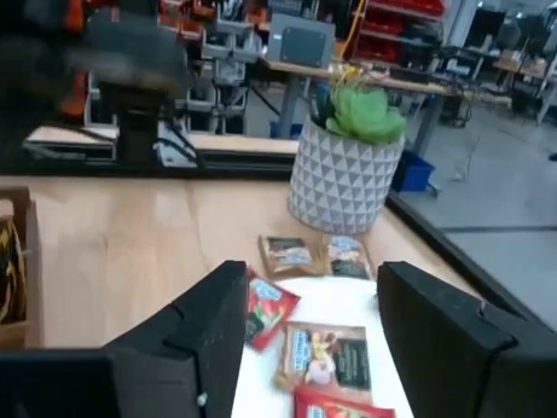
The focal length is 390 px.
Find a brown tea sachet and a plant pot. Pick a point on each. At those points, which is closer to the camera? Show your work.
Brown tea sachet: at (325, 359), depth ~ 30.8 cm
Plant pot: at (343, 168), depth ~ 45.8 cm
Compare the depths: 30.8 < 45.8
Closer to the camera: brown tea sachet
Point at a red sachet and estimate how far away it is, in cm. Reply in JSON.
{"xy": [271, 303], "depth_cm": 35.4}
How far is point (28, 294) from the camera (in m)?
0.267
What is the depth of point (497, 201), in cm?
294.2
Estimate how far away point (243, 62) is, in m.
1.979
